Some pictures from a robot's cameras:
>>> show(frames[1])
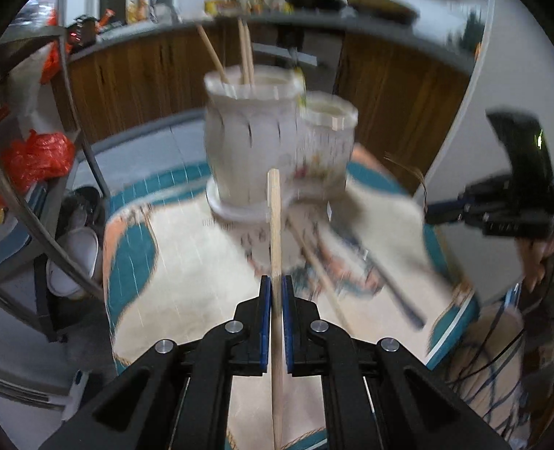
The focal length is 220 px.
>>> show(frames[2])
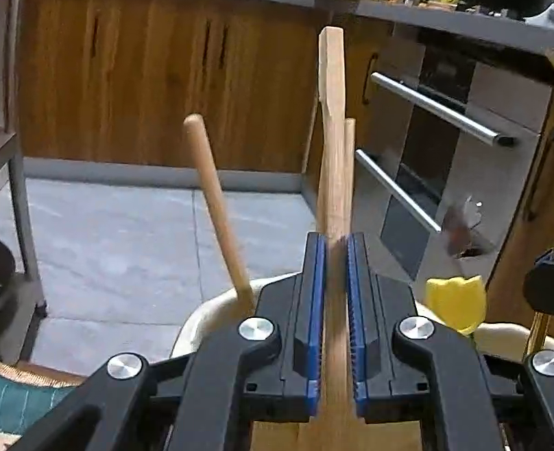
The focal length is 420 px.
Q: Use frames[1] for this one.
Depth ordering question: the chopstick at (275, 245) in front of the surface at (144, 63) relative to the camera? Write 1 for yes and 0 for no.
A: 1
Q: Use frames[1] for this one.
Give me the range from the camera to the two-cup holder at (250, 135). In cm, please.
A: 16.7 cm
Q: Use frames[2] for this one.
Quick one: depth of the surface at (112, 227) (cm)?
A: 133.6 cm
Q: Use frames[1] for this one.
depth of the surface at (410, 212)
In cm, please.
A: 30.3 cm
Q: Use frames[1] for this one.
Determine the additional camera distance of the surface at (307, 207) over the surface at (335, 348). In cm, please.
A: 22.1 cm
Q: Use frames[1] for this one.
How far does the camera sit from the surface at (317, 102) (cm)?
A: 24.9 cm
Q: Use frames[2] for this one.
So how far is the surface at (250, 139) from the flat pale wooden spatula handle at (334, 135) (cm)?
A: 149.1 cm
